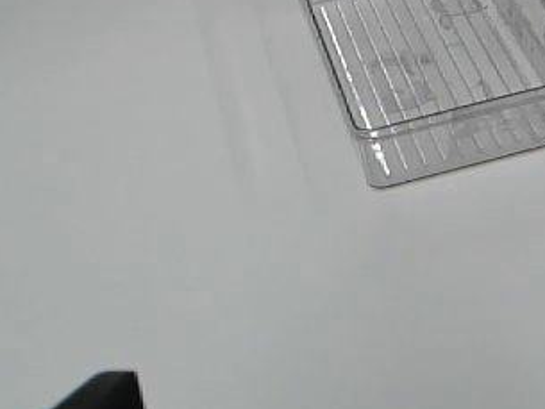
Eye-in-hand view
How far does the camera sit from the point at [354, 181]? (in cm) 48.1
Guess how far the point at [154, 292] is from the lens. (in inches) 17.9
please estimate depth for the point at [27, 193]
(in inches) 20.2
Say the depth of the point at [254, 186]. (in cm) 49.0
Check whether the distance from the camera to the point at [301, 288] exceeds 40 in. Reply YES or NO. NO
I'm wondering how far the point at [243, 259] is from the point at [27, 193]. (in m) 0.136
